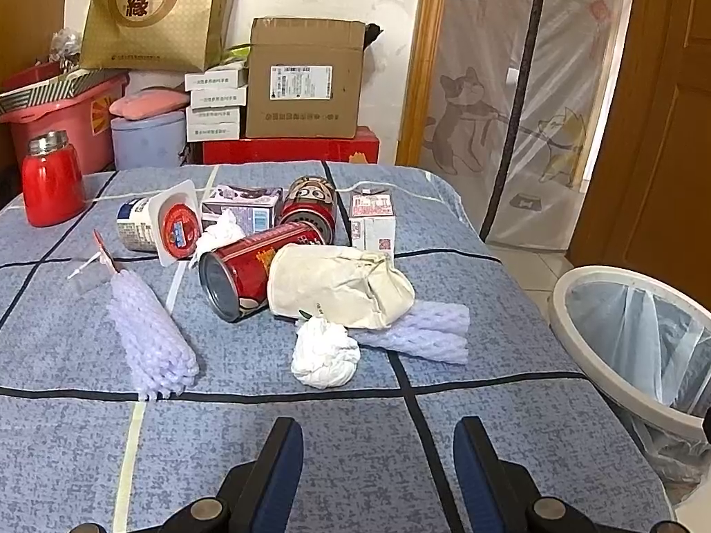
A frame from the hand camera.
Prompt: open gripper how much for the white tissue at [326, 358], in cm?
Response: around 3.6 cm

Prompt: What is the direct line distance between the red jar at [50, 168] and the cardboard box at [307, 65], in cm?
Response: around 58.2 cm

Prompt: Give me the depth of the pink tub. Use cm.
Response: around 64.3 cm

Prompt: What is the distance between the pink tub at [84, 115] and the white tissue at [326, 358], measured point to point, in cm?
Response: around 83.2 cm

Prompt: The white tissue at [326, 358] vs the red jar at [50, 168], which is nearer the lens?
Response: the white tissue

